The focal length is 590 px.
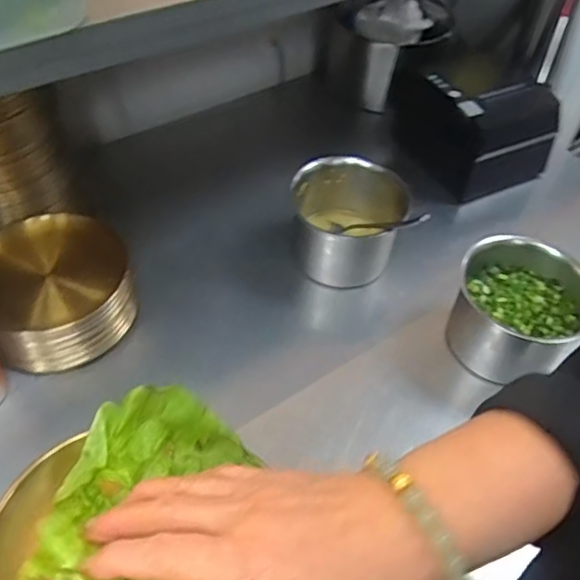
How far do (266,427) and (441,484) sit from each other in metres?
0.335

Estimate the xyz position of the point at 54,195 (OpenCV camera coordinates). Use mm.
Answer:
(-290, -116, 728)

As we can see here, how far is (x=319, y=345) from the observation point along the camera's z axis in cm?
68.3

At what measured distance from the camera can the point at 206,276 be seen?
698 millimetres

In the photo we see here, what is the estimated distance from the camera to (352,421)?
60.0cm

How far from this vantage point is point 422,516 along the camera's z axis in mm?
253

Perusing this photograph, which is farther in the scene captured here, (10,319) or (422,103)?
(422,103)

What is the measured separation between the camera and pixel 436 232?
0.756 m

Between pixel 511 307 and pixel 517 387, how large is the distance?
34.7cm

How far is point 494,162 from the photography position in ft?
2.548

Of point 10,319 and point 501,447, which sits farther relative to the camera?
point 10,319

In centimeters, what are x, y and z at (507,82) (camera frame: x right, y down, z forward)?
(29.2, -27.8, 79.9)

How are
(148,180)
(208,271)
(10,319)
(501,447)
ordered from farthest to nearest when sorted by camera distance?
(148,180) → (208,271) → (10,319) → (501,447)

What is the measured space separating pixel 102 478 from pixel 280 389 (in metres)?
0.322

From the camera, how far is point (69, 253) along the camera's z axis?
63.1cm

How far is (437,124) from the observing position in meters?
0.787

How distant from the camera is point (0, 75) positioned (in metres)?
0.433

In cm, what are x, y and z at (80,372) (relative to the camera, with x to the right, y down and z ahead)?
(-21.8, 8.6, 61.7)

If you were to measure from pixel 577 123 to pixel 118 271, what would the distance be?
0.891 meters

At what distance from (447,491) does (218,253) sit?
0.509m

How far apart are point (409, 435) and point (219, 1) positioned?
1.445 feet

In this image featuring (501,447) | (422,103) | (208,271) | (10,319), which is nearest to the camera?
(501,447)

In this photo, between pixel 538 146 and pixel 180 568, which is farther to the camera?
pixel 538 146
